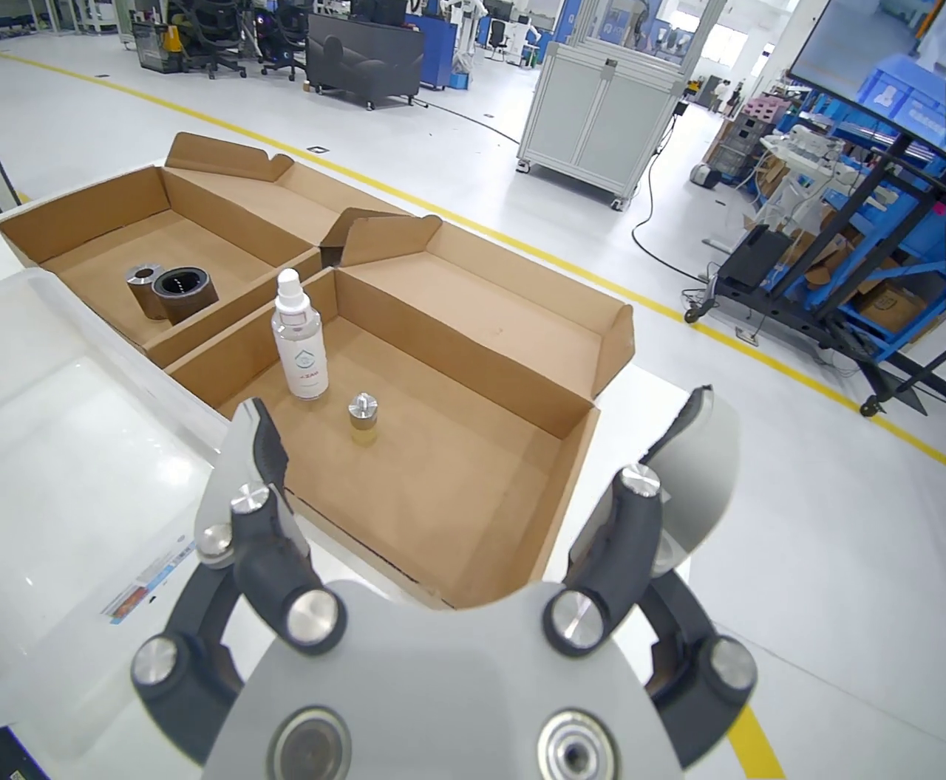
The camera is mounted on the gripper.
Hey, which is nearer the camera, the cylinder located at column 141, row 289 or the bottle located at column 299, row 347?
Answer: bottle
Before I do anything, I need to know how wide the bottle located at column 299, row 347 is. I need it in m. Leave out the unit.
Answer: 0.039
